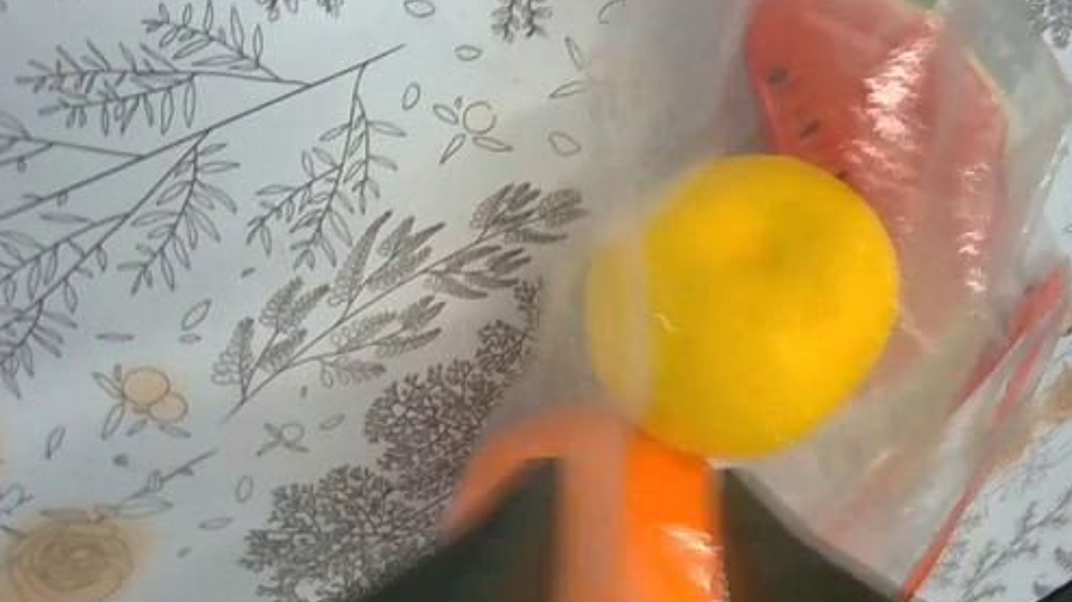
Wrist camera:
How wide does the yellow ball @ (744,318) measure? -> 74 mm
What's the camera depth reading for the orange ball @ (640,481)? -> 207 mm
